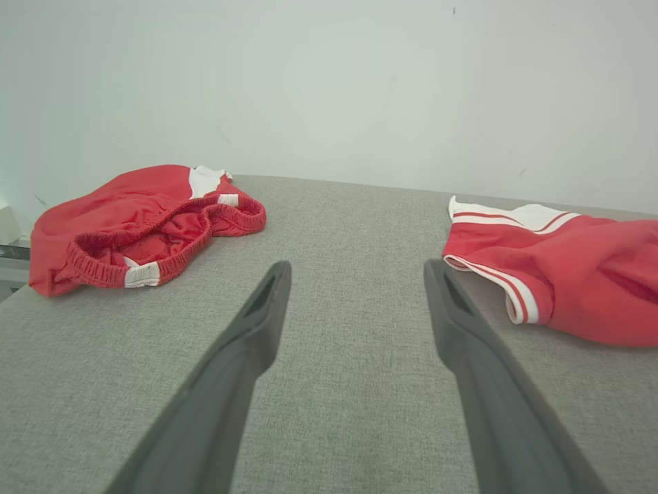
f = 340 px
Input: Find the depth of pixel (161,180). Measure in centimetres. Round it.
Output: 42 centimetres
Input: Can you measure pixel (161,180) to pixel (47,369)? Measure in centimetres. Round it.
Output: 26 centimetres
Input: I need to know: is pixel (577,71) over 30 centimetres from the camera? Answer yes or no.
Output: Yes
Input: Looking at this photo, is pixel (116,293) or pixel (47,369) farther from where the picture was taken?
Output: Pixel (116,293)
